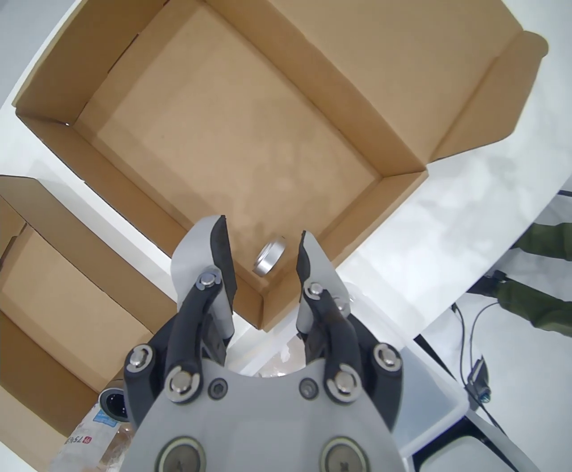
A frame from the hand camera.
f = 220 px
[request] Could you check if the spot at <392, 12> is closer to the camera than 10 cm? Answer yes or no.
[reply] no
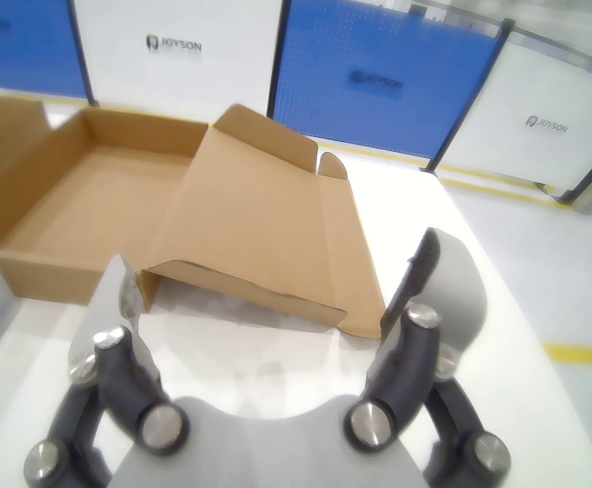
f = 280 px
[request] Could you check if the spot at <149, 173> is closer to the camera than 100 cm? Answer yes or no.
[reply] yes
